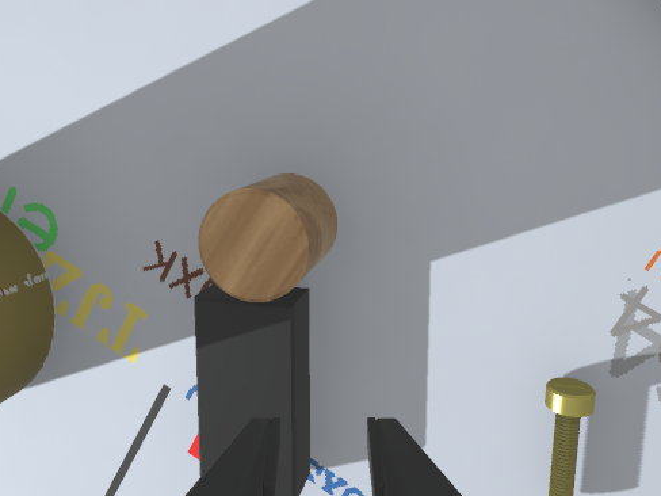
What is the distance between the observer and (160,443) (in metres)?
0.202

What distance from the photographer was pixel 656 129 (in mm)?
152

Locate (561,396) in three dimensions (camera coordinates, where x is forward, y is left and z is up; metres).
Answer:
(0.160, -0.055, -0.035)

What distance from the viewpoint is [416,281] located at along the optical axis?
17.3 centimetres

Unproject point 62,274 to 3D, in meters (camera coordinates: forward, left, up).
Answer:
(0.197, 0.079, -0.008)

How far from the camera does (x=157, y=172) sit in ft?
0.600

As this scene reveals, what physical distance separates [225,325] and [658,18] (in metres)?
0.126

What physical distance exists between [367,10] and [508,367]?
0.318 feet

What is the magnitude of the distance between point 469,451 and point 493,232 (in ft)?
0.196

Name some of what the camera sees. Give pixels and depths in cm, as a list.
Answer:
- block [255, 377]: 17.2 cm
- cylinder [267, 236]: 14.6 cm
- bolt [565, 441]: 16.5 cm

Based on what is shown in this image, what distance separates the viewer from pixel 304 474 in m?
0.185

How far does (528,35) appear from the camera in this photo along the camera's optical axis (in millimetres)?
153

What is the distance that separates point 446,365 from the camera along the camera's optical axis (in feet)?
0.578

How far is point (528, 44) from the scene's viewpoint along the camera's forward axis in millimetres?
154
